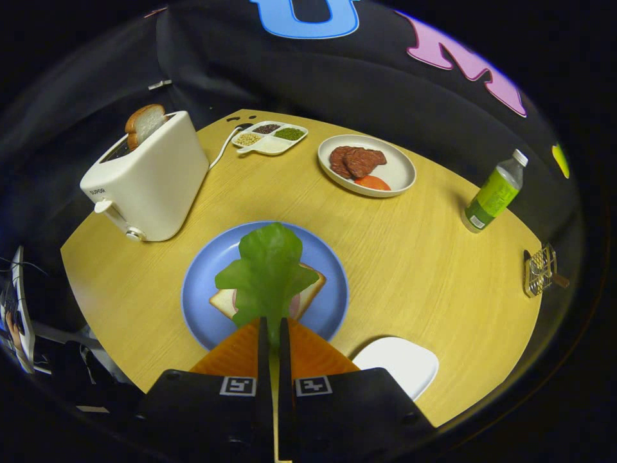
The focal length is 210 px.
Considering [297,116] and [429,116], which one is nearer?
[429,116]

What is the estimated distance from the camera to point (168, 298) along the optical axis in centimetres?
23.0

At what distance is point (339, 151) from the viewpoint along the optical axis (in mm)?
397

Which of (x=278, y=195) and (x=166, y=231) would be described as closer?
(x=166, y=231)

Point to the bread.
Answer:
(310,292)

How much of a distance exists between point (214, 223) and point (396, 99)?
551 millimetres

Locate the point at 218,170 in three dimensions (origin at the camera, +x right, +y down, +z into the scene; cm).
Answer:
(-17.9, -14.7, 38.8)

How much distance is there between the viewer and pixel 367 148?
0.430 meters

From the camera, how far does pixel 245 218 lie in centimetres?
31.4

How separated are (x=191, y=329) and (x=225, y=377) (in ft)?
0.538

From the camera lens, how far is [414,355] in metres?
0.189

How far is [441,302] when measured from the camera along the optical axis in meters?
0.243

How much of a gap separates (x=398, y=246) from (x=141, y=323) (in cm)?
40.1

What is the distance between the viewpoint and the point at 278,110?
62.4 centimetres

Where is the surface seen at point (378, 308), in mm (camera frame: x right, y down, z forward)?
(93, 110, 242)

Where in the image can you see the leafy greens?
(268, 270)

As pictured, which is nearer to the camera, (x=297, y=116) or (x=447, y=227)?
(x=447, y=227)

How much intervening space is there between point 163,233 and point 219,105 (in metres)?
0.774

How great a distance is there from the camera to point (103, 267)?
243mm
